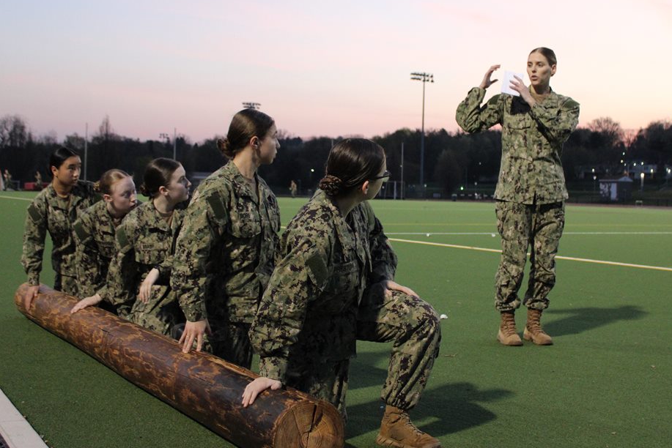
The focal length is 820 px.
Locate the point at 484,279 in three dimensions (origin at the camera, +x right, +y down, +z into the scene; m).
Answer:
(1.89, 0.70, 10.44)

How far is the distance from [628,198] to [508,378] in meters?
65.2

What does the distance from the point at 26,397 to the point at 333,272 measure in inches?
84.4

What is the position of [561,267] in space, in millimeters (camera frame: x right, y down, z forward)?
(3301, 638, 11946)

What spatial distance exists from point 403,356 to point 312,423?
539mm

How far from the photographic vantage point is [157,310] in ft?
17.2

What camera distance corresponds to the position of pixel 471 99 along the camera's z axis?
6.37 m

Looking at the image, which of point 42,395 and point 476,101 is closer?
point 42,395

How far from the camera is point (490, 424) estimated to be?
13.5 feet

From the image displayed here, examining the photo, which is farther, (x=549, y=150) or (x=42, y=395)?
(x=549, y=150)

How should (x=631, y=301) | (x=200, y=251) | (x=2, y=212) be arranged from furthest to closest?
1. (x=2, y=212)
2. (x=631, y=301)
3. (x=200, y=251)

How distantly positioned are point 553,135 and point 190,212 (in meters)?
3.19

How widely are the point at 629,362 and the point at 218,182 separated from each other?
321 cm

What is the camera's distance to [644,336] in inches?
258

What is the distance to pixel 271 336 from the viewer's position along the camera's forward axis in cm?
337

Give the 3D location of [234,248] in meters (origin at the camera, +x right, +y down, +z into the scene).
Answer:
(-0.52, 0.12, 4.24)

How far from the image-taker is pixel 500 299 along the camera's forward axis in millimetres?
6254

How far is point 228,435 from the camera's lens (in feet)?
11.7

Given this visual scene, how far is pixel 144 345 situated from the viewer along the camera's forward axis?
14.9 feet

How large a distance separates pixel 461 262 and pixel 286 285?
9.51 meters

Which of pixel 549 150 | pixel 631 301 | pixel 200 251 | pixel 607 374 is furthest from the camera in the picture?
pixel 631 301

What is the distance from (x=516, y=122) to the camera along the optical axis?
629 cm

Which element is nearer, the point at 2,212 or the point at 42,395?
the point at 42,395
